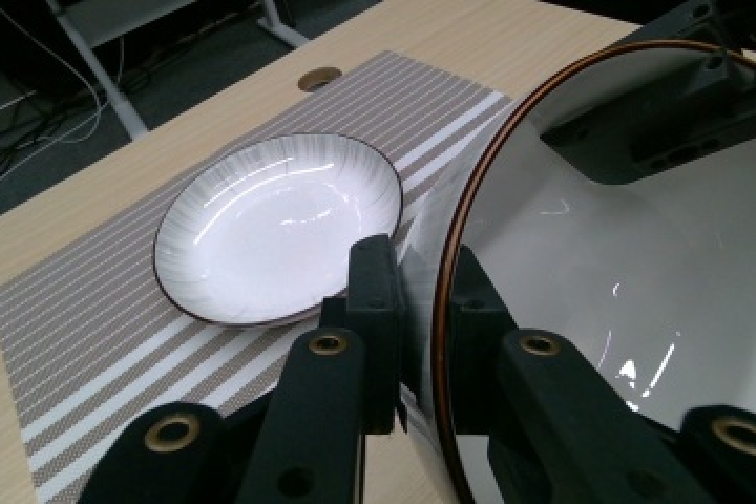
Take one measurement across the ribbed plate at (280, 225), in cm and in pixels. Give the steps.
Actual span ≈ 17.9 cm
Edges: (173, 301), (381, 154)
Span in the image = √((381 - 173)² + (301 - 154)²) = 255 px
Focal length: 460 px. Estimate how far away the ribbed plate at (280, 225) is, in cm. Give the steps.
Distance from the camera = focal length · actual span / span in the image = 460 · 17.9 / 255 = 32.3 cm
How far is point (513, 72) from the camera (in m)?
0.434
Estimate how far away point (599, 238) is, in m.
0.136
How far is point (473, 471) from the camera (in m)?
0.109
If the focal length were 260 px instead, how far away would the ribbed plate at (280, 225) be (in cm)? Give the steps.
Distance from the camera = focal length · actual span / span in the image = 260 · 17.9 / 255 = 18.3 cm
